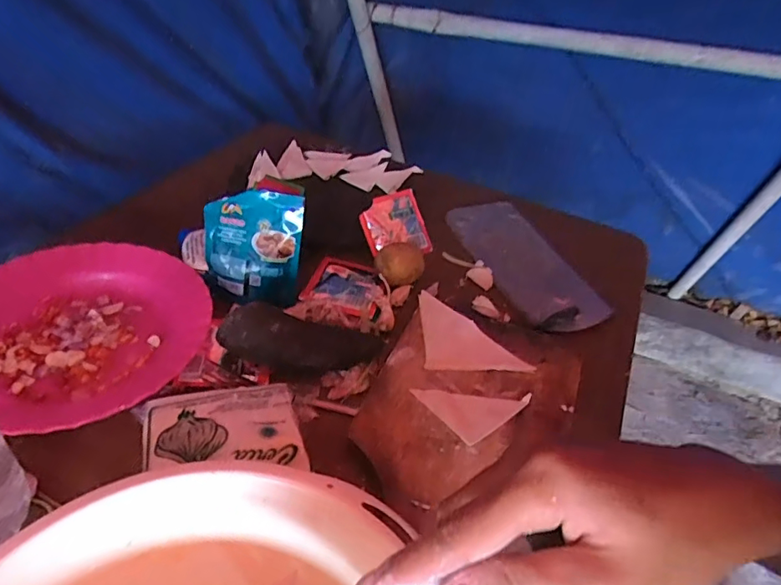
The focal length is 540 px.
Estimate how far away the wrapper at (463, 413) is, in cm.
45.5
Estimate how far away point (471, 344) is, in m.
0.50
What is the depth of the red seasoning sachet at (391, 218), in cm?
61.8
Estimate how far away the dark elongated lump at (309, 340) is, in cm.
47.2
